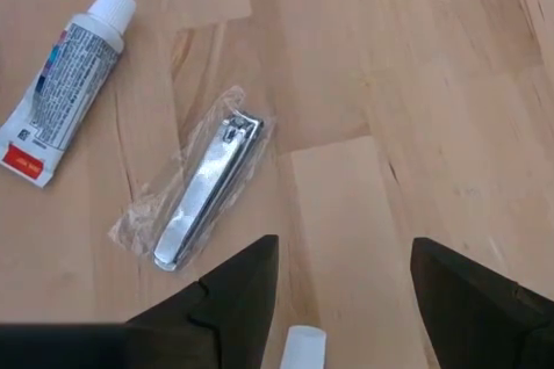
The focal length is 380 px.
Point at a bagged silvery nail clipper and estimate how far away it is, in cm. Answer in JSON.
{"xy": [162, 229], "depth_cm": 17.3}
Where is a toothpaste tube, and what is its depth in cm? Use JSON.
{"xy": [27, 146], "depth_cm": 17.6}
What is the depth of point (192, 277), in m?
0.168
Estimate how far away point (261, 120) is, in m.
0.179
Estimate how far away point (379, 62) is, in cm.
18.9
